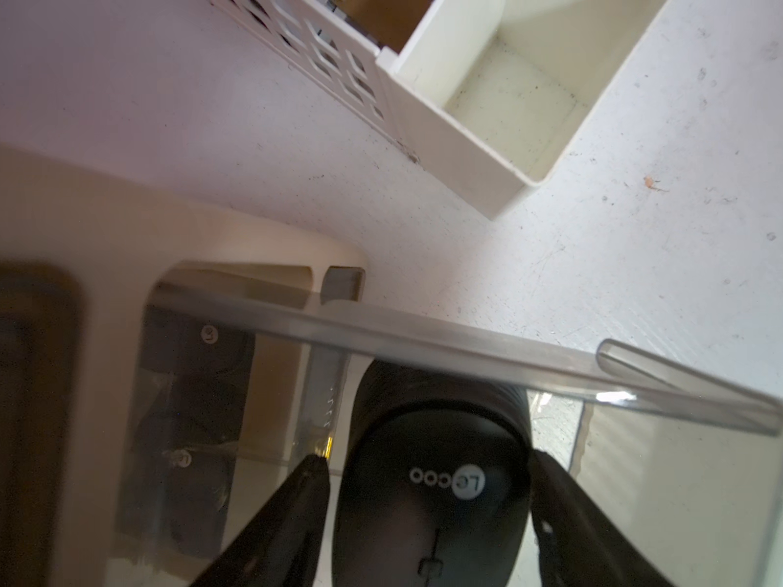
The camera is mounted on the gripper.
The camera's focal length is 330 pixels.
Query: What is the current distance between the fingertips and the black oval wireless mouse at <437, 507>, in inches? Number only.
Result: 0.4
